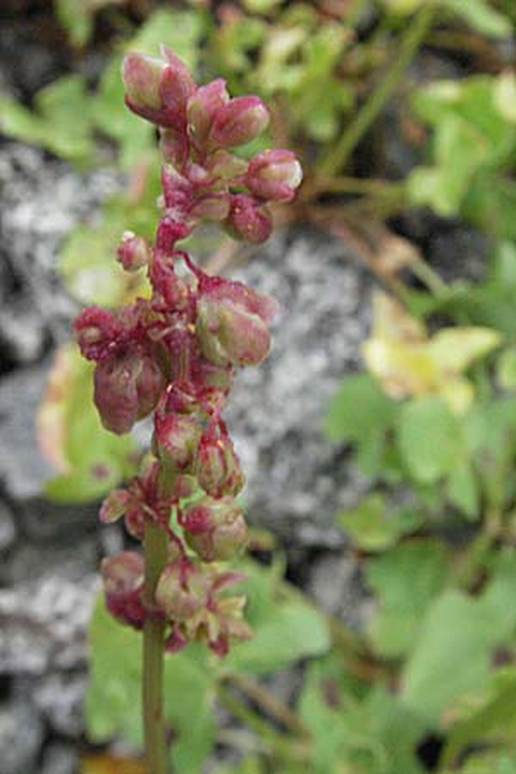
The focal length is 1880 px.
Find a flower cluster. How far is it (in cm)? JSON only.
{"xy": [188, 353], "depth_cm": 13.0}
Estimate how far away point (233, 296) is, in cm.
12.7
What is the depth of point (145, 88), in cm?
12.8
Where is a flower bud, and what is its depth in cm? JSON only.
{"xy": [126, 389], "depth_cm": 13.0}
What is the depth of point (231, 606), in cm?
15.2
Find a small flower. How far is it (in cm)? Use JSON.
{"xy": [233, 324], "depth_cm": 12.6}
